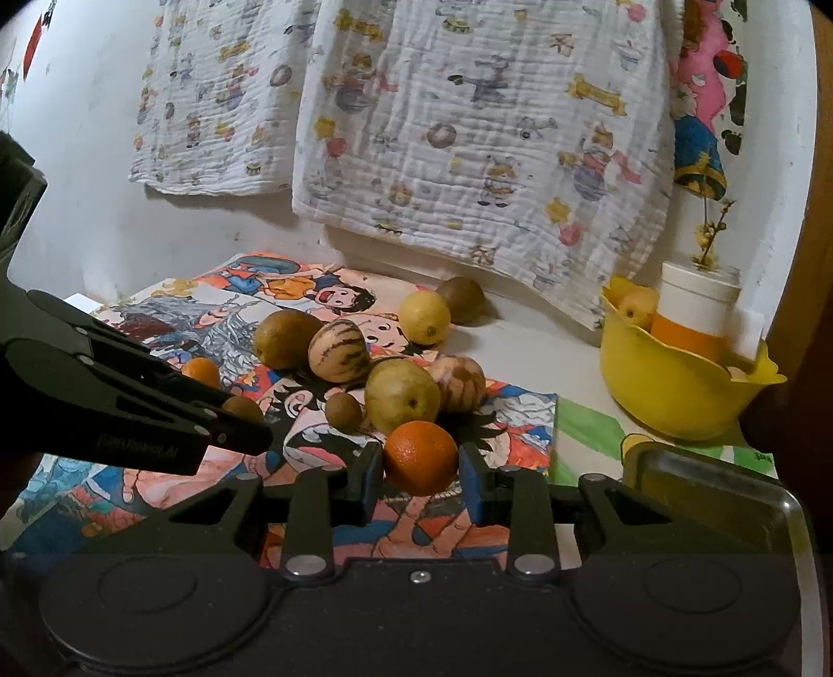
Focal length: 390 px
width of the lemon at pixel <423, 313>	0.05 m.
distance camera to the striped melon at pixel <339, 358>	0.30 m.
deeper of the small orange at pixel <420, 454> and the kiwi at pixel <464, 297>	The kiwi.
depth reading for the lemon at pixel <423, 313>	0.39 m.
